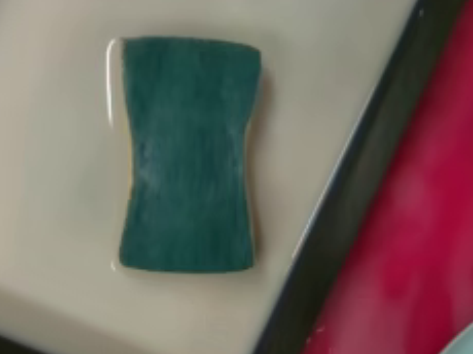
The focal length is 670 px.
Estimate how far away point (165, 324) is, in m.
0.285
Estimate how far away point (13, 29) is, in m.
0.265
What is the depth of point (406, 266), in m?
0.305
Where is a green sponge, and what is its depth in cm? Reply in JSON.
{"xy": [190, 77], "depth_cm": 25.2}
